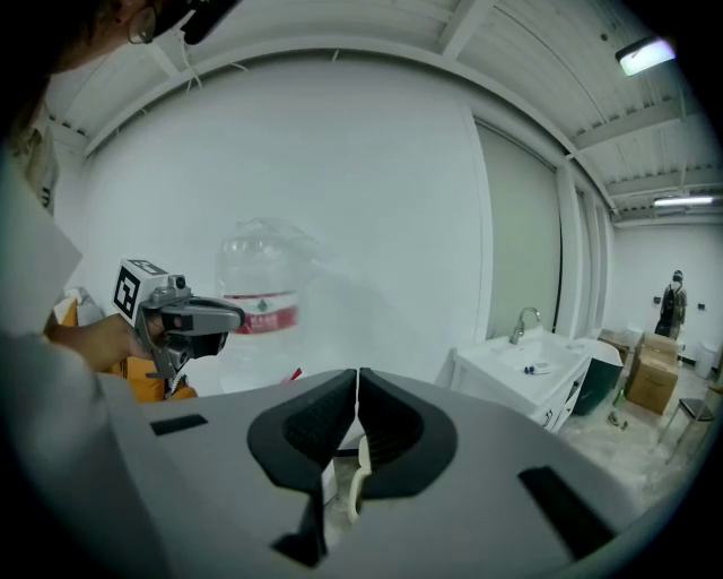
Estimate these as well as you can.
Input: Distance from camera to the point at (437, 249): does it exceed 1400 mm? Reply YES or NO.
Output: NO
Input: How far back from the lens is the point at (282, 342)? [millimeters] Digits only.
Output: 459
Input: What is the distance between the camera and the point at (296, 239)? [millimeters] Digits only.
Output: 453
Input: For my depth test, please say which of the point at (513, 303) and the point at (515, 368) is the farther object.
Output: point at (513, 303)
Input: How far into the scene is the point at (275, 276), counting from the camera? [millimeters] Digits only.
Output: 422
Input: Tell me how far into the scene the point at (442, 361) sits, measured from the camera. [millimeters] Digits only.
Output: 908
